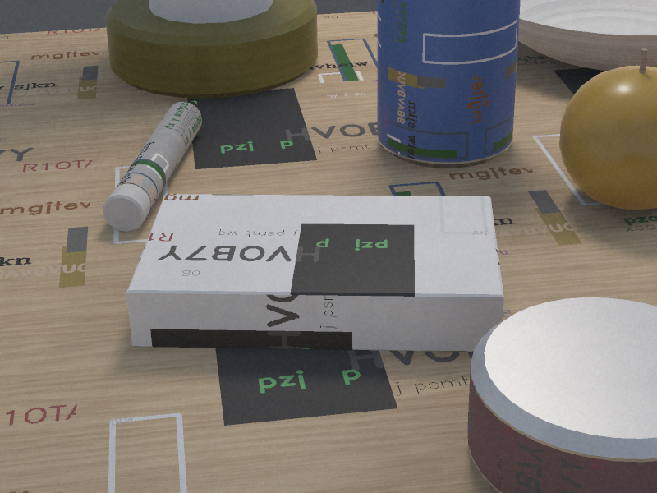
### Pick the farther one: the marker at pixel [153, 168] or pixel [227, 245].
The marker at pixel [153, 168]

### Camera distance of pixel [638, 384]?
Around 369 mm

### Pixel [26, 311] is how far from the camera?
Around 481 mm

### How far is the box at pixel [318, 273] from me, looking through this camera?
Around 454 mm

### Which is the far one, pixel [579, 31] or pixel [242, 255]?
Pixel [579, 31]

